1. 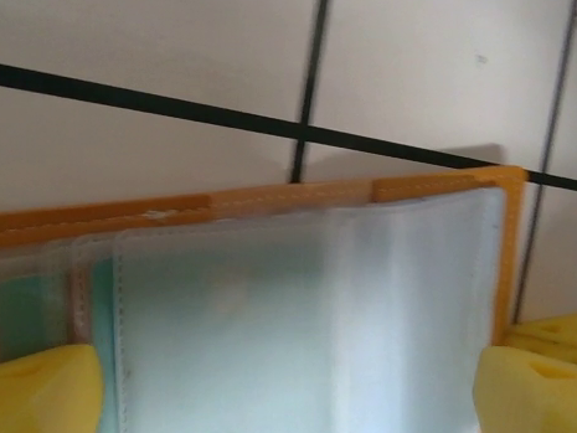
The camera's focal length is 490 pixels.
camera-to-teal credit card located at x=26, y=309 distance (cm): 9
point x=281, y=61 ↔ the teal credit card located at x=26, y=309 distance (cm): 7
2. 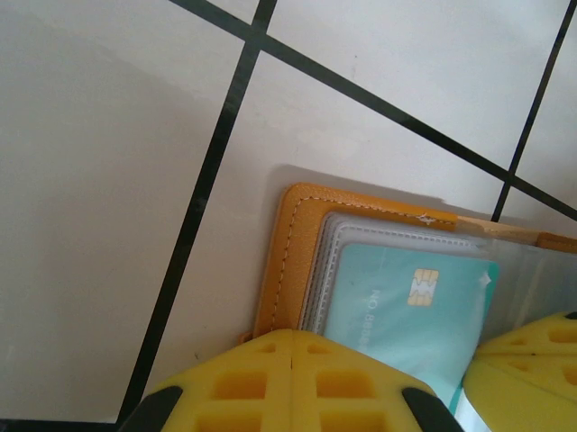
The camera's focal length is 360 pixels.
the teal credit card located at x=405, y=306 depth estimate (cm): 10
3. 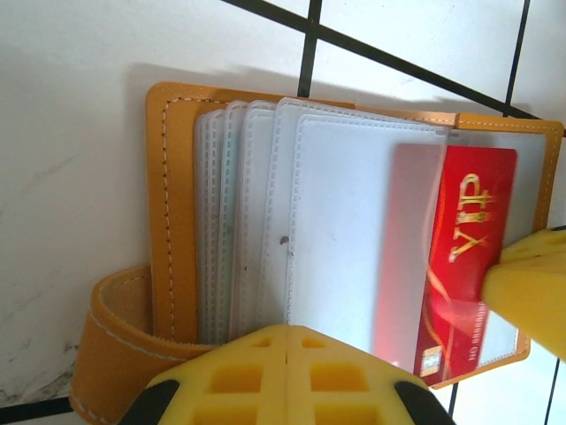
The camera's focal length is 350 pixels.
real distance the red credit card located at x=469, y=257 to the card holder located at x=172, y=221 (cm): 10
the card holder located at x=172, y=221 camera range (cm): 8
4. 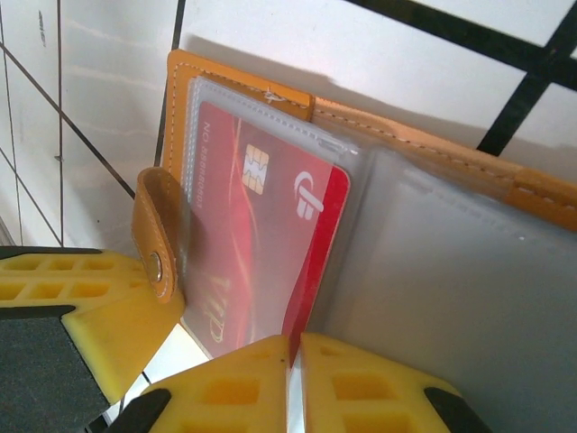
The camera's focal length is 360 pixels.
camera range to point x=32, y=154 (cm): 25
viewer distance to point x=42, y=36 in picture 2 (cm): 7
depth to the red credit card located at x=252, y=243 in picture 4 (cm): 9
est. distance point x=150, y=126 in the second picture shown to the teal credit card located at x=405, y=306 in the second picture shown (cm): 8
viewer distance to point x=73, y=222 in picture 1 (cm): 9
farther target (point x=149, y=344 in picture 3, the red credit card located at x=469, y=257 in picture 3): red credit card located at x=469, y=257 in picture 3
